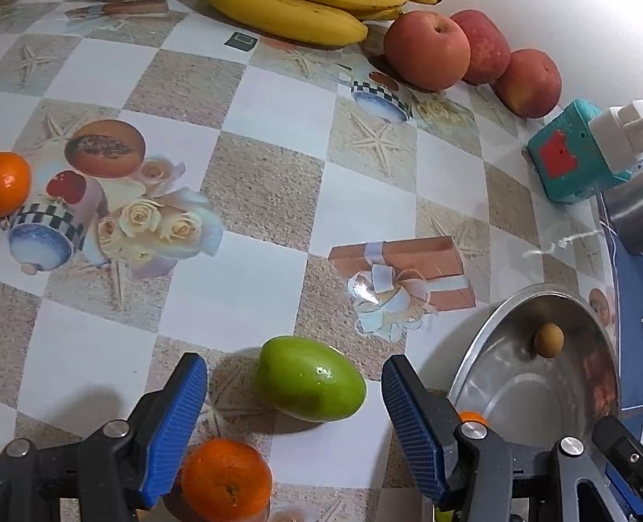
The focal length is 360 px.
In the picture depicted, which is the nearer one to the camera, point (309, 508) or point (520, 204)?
point (309, 508)

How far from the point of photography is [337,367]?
14.7 cm

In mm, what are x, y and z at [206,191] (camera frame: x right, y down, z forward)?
(-62, -38, 183)

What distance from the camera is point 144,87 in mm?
187

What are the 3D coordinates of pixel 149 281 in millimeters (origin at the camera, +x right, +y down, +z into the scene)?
(-84, 10, 160)

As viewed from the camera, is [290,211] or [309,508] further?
[290,211]

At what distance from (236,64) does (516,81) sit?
274 millimetres

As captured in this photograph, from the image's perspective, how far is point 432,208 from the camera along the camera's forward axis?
23.0 centimetres

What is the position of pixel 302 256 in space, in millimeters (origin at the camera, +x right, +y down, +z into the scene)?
(-10, -2, 190)

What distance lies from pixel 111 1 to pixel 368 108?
0.24 metres

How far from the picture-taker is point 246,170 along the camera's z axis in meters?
0.19

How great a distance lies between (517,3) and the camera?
10.77 inches

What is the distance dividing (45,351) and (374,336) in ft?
0.57

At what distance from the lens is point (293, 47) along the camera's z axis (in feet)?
0.78

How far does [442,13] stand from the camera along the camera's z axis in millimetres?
296

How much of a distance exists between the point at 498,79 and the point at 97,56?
14.50 inches

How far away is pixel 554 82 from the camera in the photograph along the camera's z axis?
0.914 ft

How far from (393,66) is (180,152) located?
188 millimetres

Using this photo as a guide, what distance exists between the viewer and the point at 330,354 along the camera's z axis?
15.0 centimetres

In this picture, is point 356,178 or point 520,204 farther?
point 520,204

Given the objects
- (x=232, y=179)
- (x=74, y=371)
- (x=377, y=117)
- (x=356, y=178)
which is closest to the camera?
(x=74, y=371)

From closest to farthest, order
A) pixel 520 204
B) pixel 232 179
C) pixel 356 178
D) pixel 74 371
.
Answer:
pixel 74 371 → pixel 232 179 → pixel 356 178 → pixel 520 204

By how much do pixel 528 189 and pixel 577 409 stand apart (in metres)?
0.20
